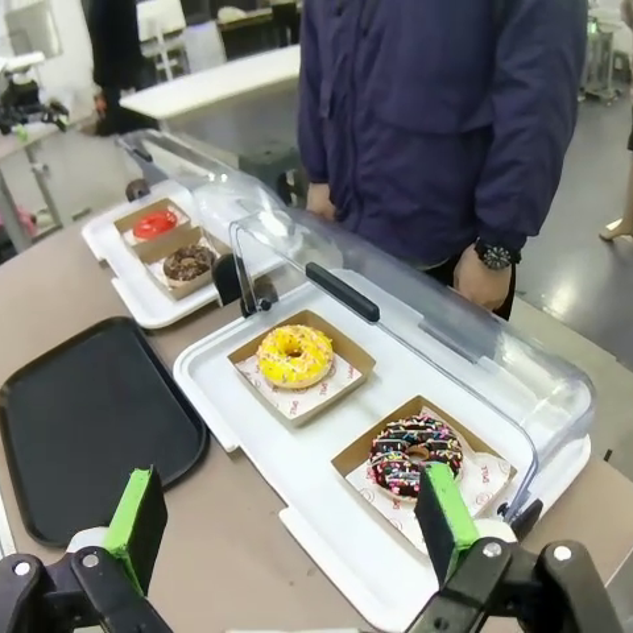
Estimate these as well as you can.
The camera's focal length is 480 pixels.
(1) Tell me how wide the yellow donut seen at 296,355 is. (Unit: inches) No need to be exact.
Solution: Maybe 4 inches.
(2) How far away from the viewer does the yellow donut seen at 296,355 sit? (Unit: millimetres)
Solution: I'd estimate 601 millimetres.
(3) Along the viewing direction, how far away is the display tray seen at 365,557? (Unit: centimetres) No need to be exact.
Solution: Somewhere near 42 centimetres.
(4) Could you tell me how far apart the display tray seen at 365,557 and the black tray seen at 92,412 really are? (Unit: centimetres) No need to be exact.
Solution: Straight line: 41 centimetres.
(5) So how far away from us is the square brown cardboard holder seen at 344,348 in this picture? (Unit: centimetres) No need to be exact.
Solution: Roughly 60 centimetres.
